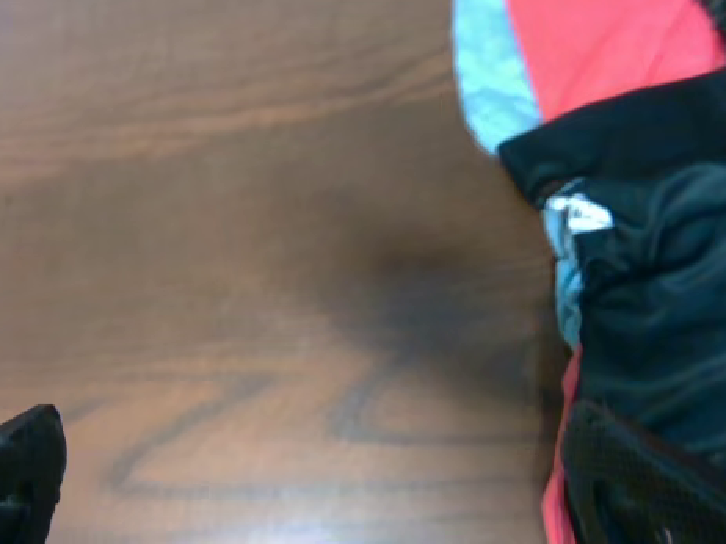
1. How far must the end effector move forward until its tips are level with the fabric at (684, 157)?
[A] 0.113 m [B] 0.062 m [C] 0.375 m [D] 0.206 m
D
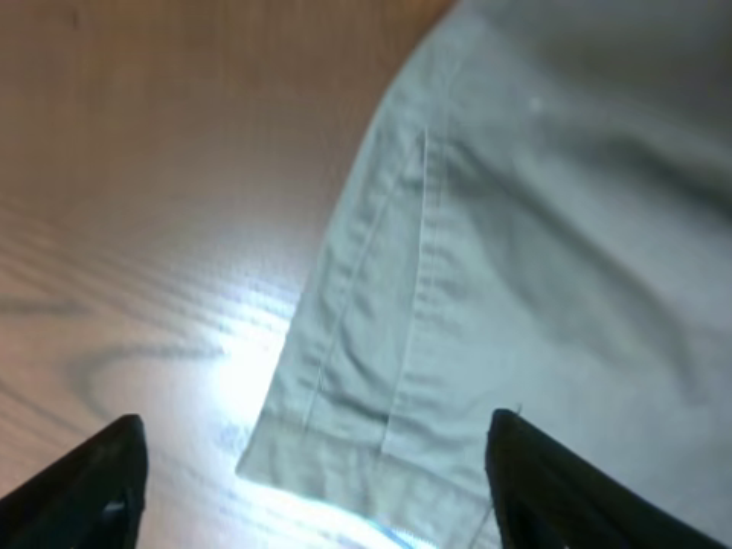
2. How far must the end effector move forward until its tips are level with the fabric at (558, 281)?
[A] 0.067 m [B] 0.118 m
B
